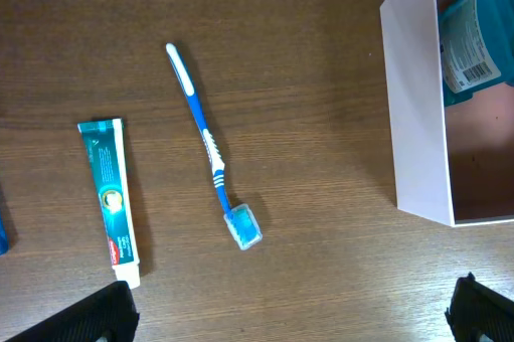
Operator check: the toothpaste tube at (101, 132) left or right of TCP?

That's left.

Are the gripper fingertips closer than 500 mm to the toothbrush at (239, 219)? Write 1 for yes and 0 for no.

1

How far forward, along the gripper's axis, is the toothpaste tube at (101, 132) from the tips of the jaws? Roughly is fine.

Approximately 19 cm.

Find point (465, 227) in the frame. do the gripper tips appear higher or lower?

In the frame, the gripper tips appear lower than point (465, 227).

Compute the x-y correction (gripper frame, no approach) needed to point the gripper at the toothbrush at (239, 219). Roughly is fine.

Move the gripper 5 cm to the left and 9 cm down.

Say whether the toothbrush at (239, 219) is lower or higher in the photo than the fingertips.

In the photo, the toothbrush at (239, 219) appears higher than the fingertips.

